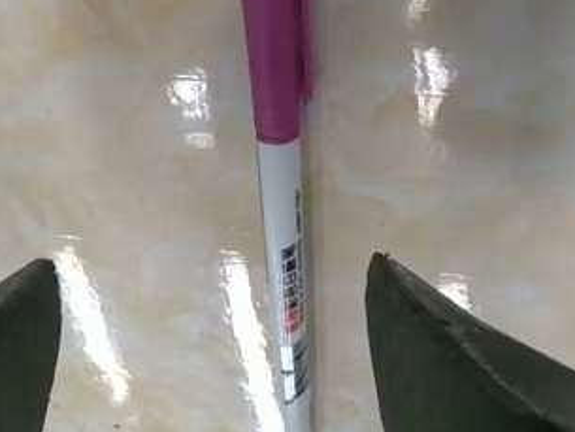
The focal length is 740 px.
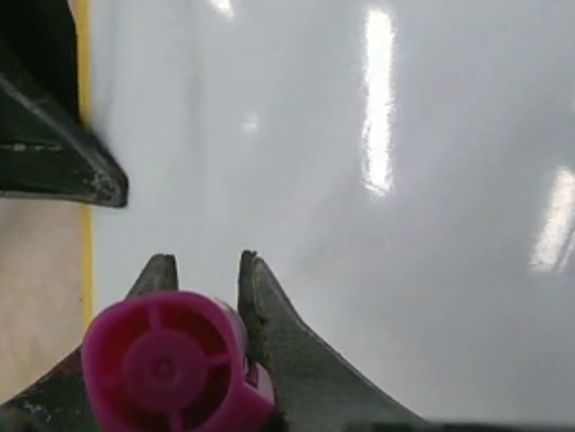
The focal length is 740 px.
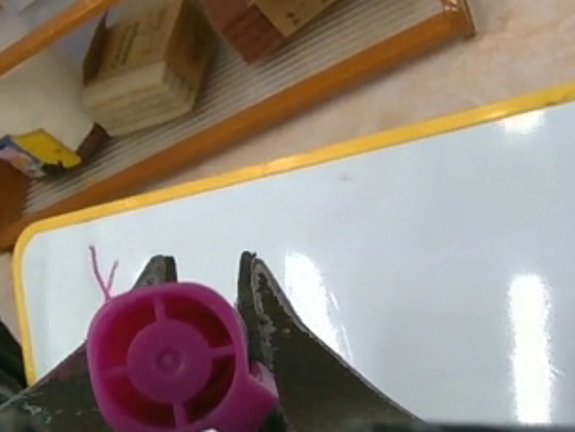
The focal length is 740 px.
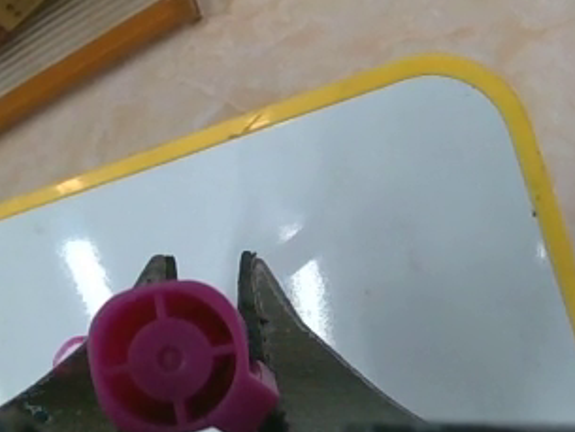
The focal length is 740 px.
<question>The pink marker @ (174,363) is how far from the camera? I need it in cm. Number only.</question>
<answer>7.7</answer>
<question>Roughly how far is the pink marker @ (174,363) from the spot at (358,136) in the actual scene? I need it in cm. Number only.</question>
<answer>13.3</answer>
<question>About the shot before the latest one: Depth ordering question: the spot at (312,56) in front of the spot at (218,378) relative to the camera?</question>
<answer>No</answer>
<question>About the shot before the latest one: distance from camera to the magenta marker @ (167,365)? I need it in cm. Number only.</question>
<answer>7.5</answer>
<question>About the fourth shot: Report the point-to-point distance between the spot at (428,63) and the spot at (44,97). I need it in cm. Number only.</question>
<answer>38.3</answer>
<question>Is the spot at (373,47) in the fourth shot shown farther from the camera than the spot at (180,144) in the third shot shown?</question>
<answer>No</answer>
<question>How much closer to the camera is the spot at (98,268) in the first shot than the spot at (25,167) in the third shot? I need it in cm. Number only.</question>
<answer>45.6</answer>
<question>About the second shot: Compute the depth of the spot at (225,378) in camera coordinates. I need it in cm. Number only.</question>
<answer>7.8</answer>
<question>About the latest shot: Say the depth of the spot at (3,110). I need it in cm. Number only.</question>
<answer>51.5</answer>
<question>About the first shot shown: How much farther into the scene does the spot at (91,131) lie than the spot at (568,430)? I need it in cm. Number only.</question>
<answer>13.2</answer>
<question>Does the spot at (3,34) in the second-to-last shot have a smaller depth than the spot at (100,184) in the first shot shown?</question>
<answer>No</answer>
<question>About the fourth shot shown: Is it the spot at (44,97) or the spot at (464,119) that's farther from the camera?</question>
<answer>spot at (44,97)</answer>
